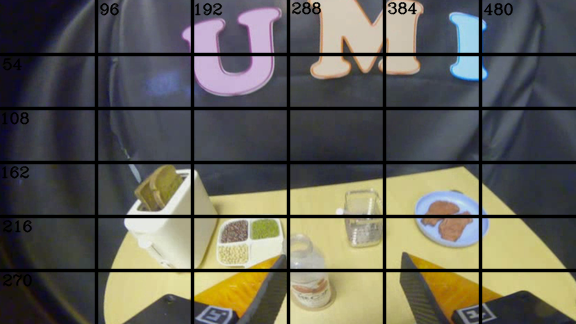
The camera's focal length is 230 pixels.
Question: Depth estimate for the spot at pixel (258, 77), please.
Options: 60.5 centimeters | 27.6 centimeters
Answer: 60.5 centimeters

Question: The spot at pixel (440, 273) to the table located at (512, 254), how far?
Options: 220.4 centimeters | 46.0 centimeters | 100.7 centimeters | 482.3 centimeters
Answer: 46.0 centimeters

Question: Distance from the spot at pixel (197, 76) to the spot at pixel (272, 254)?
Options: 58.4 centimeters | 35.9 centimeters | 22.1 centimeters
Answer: 58.4 centimeters

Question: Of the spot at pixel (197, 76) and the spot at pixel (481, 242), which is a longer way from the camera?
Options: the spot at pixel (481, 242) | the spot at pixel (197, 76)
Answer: the spot at pixel (197, 76)

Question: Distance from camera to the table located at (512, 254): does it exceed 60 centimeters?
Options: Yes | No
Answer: No

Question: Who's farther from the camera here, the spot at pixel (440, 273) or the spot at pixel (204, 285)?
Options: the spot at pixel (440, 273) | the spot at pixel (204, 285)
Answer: the spot at pixel (204, 285)

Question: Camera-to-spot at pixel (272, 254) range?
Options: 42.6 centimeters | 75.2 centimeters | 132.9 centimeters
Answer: 42.6 centimeters

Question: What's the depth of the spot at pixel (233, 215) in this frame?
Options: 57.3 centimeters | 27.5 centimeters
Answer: 57.3 centimeters

